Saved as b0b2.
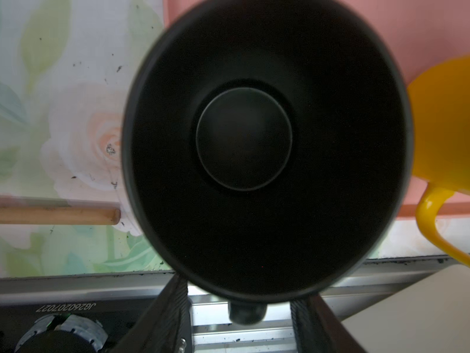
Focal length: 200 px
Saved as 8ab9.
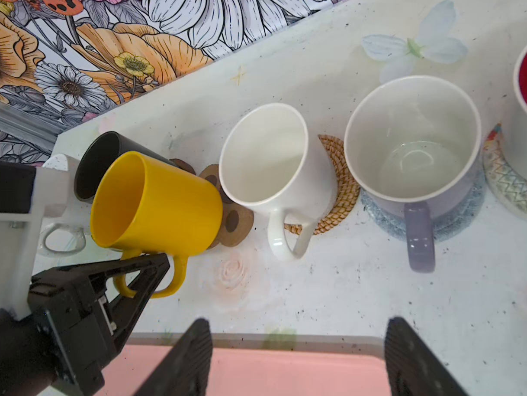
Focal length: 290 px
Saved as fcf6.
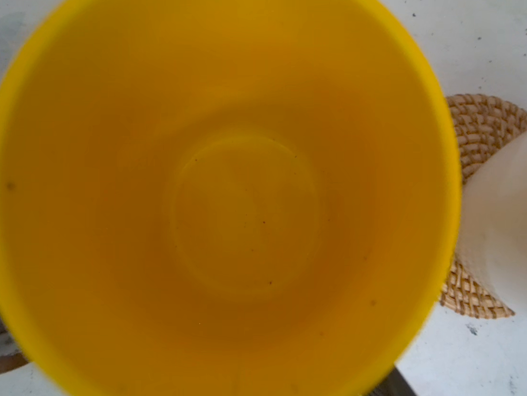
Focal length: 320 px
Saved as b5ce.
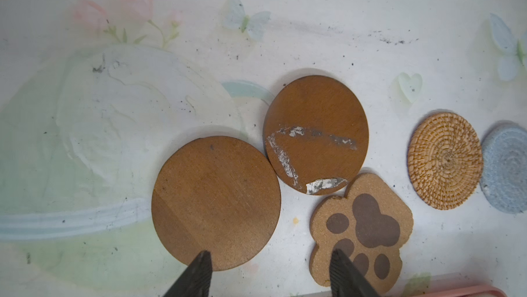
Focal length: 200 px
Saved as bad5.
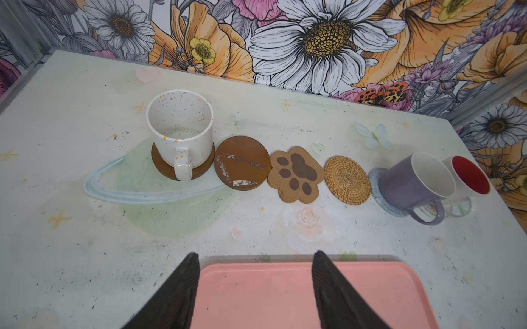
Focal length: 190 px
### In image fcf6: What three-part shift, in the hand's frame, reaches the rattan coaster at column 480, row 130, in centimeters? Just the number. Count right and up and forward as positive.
[+10.5, +3.5, +10.1]

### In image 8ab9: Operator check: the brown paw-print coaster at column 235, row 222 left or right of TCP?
left

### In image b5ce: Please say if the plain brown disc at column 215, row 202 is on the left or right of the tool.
left

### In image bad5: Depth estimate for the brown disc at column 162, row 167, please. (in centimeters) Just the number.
31.4

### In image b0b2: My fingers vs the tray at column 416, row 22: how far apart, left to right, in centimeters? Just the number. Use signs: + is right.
+12.7

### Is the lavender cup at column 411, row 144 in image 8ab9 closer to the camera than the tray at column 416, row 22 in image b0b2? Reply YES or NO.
NO

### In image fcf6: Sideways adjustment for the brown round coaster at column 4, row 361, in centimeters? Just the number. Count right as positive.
-11.3

